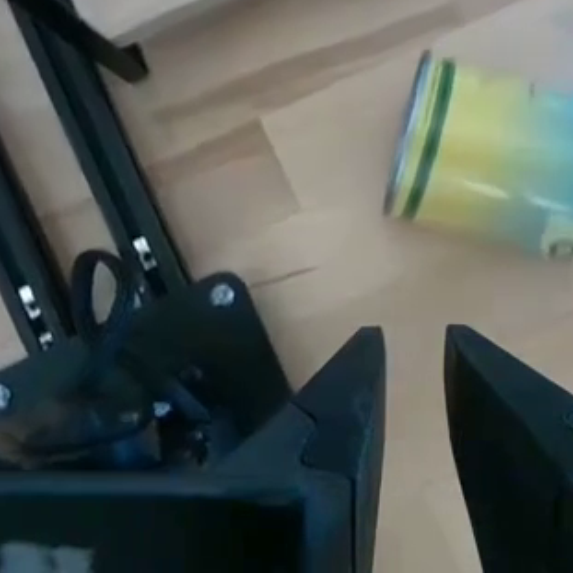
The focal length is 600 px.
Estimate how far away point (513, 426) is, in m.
0.069
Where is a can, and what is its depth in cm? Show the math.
Position in the image: (537, 168)
Edge pixels: (519, 245), (555, 93)
Apparent span = √((555 - 519)² + (245 - 93)²) = 156 px
Real span ≈ 5.8 cm
Distance from the camera = focal length × real span / apparent span = 600 × 5.8 / 156 = 22.3 cm
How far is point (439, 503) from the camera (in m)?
0.280
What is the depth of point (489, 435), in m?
0.077
